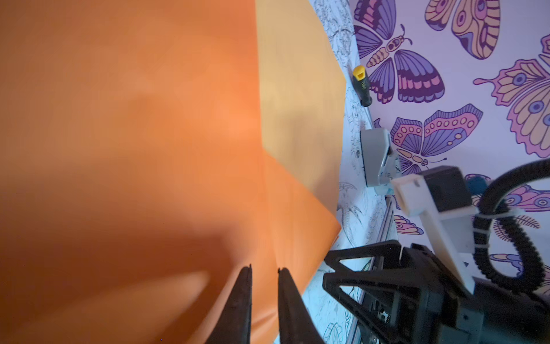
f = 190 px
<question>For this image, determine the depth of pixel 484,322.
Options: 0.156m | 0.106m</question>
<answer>0.156m</answer>
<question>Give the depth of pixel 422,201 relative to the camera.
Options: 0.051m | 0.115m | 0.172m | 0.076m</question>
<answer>0.172m</answer>
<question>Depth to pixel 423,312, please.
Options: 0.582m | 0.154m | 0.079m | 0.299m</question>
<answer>0.154m</answer>
